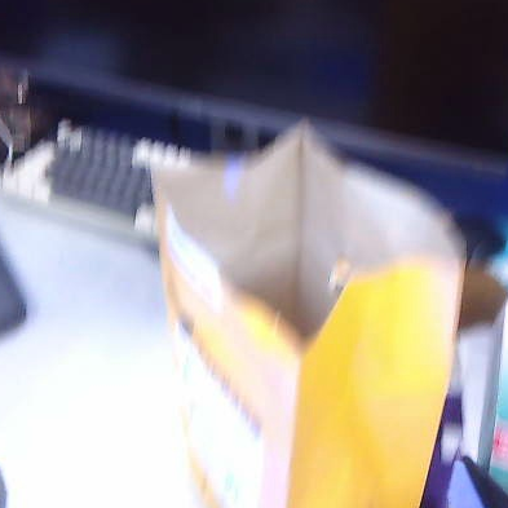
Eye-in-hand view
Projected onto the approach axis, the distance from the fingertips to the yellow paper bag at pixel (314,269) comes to 24.0 cm.
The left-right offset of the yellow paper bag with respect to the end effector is 2.4 cm right.
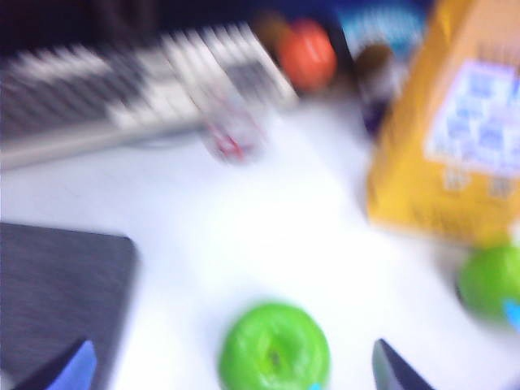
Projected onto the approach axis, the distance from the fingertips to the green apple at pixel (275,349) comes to 9.6 cm.
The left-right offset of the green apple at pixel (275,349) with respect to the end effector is 1.4 cm right.
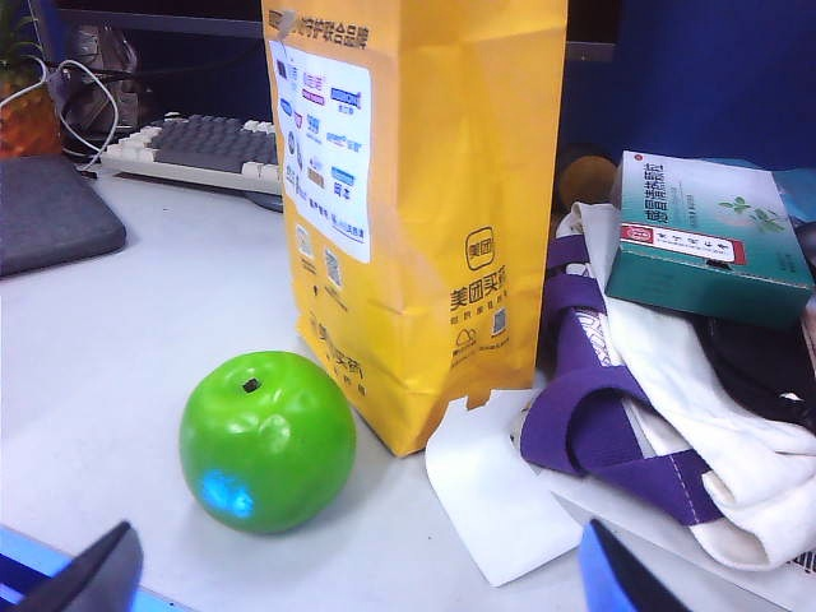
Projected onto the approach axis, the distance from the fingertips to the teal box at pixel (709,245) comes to 25.4 cm.
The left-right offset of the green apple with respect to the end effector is 5.6 cm left.
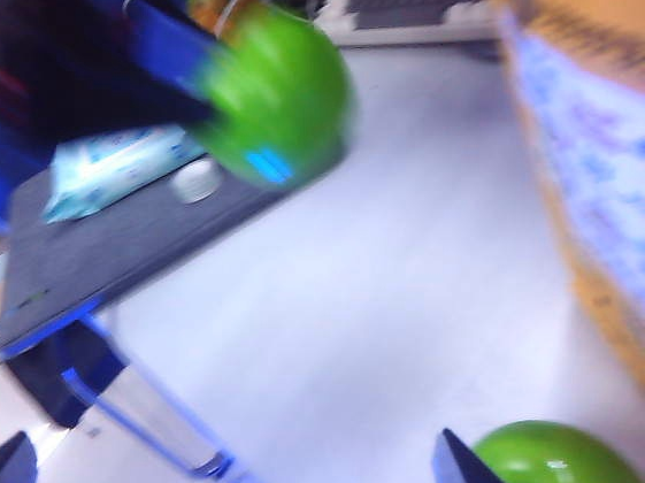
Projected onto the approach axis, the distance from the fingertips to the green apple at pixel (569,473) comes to 6.1 cm.
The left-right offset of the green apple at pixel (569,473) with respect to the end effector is 11.4 cm right.
